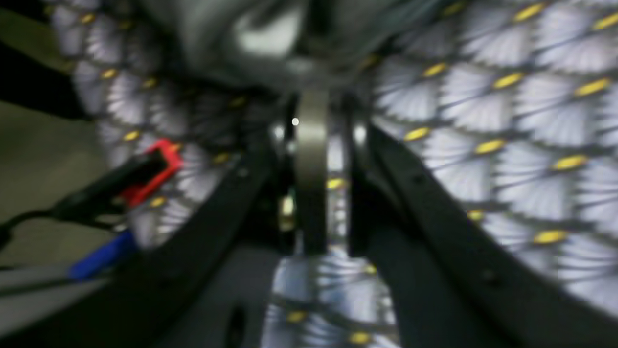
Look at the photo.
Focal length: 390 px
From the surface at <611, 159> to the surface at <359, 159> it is 107 mm.
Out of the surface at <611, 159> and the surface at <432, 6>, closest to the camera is the surface at <611, 159>.
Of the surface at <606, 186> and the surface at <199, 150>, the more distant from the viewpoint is the surface at <199, 150>.
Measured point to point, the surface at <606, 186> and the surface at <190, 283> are 145 mm apart.
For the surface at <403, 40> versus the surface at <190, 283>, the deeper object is the surface at <403, 40>.
